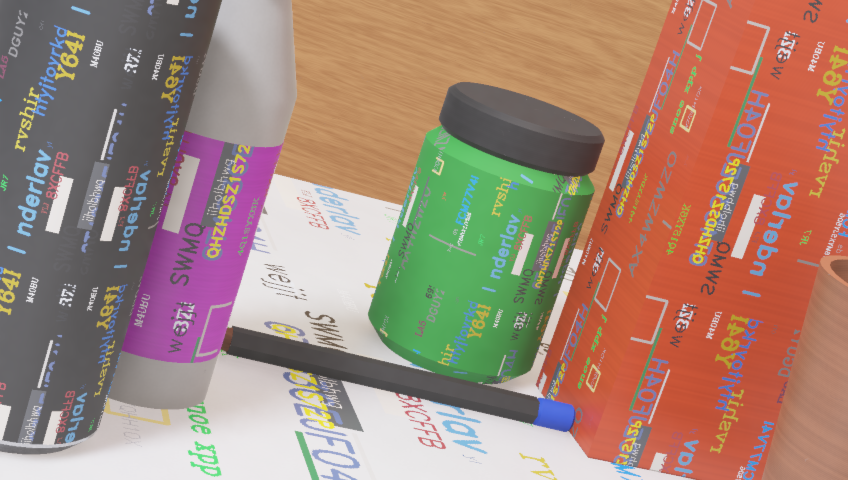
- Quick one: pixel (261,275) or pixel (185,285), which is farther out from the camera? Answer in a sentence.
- Pixel (261,275) is further away.
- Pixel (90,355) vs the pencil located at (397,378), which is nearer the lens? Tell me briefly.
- pixel (90,355)
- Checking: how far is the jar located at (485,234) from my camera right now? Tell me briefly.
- 59.0 centimeters from the camera.
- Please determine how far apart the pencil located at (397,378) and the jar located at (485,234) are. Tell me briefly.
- Roughly 5.9 centimeters.
